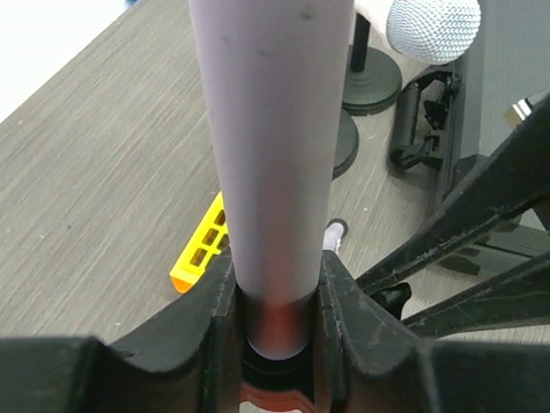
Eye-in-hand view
In the camera image, which one lacks the other on its right side: the white microphone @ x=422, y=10 or the yellow block @ x=210, y=237?
=> The white microphone
If the robot must leave behind whichever item appears nearer the top of the photo, which of the yellow block @ x=210, y=237 or the white microphone does it take?
=> The yellow block
A shout from the camera bounces off each object. Which of the white microphone or the yellow block @ x=210, y=237 sends its echo back slower?
=> The yellow block
After rotating the picture a whole turn, is the yellow block @ x=210, y=237 on the left or right of the white microphone?
=> Left
If a waterline drawn on the image rose steadily from its bottom edge, which of the white microphone or the yellow block @ x=210, y=237 would it reach first?
=> The yellow block
If the camera moved only as far as the white microphone is away, would it still fall short of the yellow block @ x=210, y=237?
=> Yes
